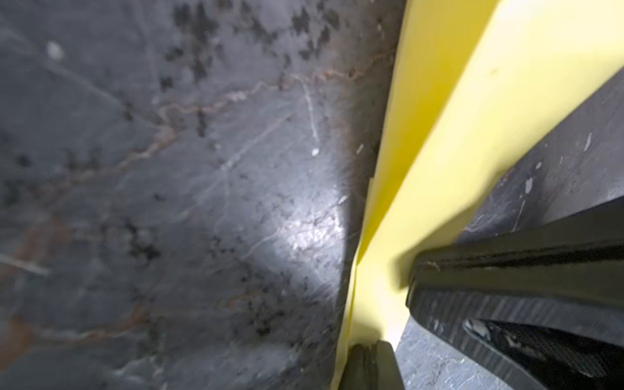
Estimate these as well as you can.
farther from camera: the spot at pixel x=74, y=64 or the spot at pixel x=428, y=350?
Answer:
The spot at pixel x=428, y=350 sits farther back.
what is distance of the spot at pixel x=375, y=162 to the camera
A rough figure will do.
Answer:
I'd say 3 inches.
Camera distance of the spot at pixel x=259, y=368? A rough figure will do.
Answer:
It's 3 inches away.
Could you estimate how far the spot at pixel x=401, y=35 is from the camera? A rough figure will do.
Answer:
Maybe 3 inches.
How far off is the spot at pixel x=20, y=108 from whoever took this picture? A rough figure will do.
Answer:
Estimated at 2 inches.
does the spot at pixel x=311, y=382 sit further than 1.5 inches away from the lens
(yes/no)
Answer:
Yes.
The spot at pixel x=20, y=108 from the spot at pixel x=311, y=382, distance? A rough figure will do.
Answer:
3 inches
Quick check: how far is the spot at pixel x=375, y=162 from the spot at pixel x=259, y=368? A rough figure will do.
Answer:
roughly 2 inches
